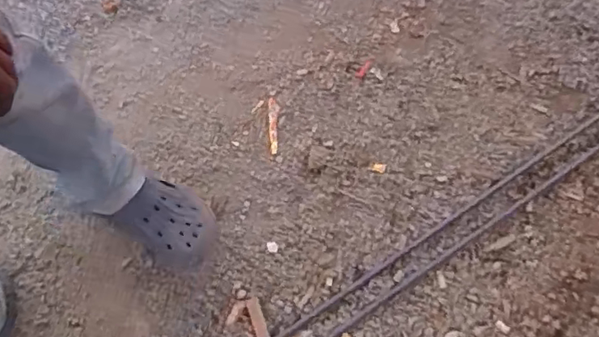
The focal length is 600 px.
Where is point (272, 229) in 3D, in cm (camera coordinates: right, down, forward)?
(-4.5, 9.9, 98.7)

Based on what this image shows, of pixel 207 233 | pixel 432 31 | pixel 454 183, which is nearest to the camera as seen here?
pixel 207 233

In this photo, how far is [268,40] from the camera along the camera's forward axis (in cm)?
114.5

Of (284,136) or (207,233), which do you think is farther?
(284,136)

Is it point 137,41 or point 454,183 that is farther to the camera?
point 137,41

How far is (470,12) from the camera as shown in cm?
116.4

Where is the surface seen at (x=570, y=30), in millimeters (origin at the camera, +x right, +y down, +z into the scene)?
(510, -262, 1137)

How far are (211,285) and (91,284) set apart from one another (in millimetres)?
192

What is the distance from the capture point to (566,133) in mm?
1040

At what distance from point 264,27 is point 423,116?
356 millimetres

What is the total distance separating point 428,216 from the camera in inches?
38.56

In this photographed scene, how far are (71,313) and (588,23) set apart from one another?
1.055 m

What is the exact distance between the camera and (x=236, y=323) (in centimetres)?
92.6

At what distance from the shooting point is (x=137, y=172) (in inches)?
36.29

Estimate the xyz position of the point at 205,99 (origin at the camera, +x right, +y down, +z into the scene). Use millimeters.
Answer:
(-174, -127, 1094)

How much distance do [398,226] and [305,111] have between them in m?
0.263

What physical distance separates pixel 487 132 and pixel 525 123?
0.219 feet

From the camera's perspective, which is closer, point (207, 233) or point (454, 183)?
point (207, 233)

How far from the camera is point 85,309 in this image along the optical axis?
3.079 ft

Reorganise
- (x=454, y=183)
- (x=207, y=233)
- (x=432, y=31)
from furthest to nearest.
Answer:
1. (x=432, y=31)
2. (x=454, y=183)
3. (x=207, y=233)

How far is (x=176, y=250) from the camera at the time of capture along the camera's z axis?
90.8 cm

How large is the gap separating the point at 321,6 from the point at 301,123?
0.268 metres

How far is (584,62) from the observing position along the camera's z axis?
3.620 feet
